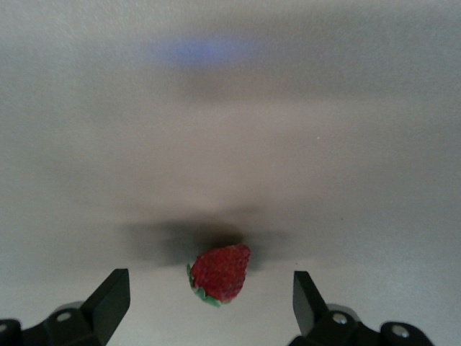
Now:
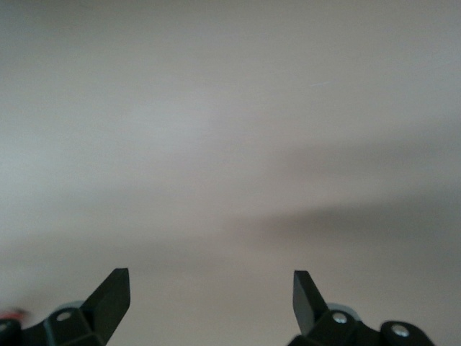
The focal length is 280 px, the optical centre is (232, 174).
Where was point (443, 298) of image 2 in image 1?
[126, 253]
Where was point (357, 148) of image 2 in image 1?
out of view
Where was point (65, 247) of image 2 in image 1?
out of view
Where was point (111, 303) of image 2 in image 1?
on the gripper
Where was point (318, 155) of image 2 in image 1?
out of view
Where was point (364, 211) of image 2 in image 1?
out of view
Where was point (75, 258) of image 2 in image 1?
out of view
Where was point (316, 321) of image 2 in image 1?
on the gripper
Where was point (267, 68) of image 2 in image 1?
out of view
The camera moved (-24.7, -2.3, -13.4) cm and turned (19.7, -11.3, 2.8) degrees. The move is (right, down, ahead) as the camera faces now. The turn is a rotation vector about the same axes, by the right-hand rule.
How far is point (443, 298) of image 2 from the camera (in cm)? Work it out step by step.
Same point in image 1: (126, 253)
Lens distortion: small
Without the rotation = (126, 253) rotated by (-19.7, 11.3, -2.8) degrees = (180, 370)
Parallax in x = 180 − 443 = -263 px
Pixels from centre = 180 − 232 = -52 px
Depth = (focal length × move right − pixels from centre × move ahead) ÷ parallax = (280 × (-24.7) − (-52) × (-13.4)) ÷ (-263) = (-6916 − 696.8) ÷ (-263) = -7612.8 ÷ (-263) = 28.9 cm
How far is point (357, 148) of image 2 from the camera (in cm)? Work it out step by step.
Same point in image 1: out of view, so can't triangulate
Depth by eye ≈ 27.6 cm
